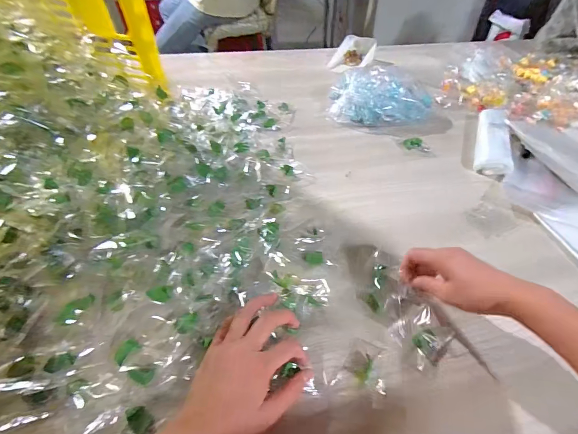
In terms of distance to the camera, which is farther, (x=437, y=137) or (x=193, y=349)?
(x=437, y=137)

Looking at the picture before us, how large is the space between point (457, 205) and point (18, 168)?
70.9 centimetres

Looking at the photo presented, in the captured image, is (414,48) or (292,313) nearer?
(292,313)

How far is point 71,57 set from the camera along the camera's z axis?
66.0 cm

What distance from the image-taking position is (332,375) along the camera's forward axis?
1.180 ft

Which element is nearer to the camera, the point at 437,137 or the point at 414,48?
the point at 437,137

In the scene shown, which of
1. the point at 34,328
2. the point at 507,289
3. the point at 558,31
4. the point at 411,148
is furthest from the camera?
the point at 558,31

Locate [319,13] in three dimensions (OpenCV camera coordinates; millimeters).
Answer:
(206, -1310, 2082)

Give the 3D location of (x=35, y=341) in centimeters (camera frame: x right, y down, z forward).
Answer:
(-28.4, 14.1, 39.6)

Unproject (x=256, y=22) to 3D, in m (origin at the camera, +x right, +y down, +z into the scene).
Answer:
(-0.132, -0.828, 1.408)

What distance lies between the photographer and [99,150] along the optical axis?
51.7 cm

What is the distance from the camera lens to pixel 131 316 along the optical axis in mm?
415

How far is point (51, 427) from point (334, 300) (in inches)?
12.61

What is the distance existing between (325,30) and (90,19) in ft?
5.947

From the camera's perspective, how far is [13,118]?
555 millimetres

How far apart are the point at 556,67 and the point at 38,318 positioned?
1323 millimetres

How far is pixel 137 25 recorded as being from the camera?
2.094ft

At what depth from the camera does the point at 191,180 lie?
54.2cm

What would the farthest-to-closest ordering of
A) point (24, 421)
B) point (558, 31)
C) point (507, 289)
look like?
point (558, 31)
point (24, 421)
point (507, 289)

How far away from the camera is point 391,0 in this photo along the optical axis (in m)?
1.526

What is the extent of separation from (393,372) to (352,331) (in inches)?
2.59

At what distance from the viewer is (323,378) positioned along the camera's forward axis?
14.04 inches

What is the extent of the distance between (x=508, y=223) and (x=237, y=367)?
46.9 cm
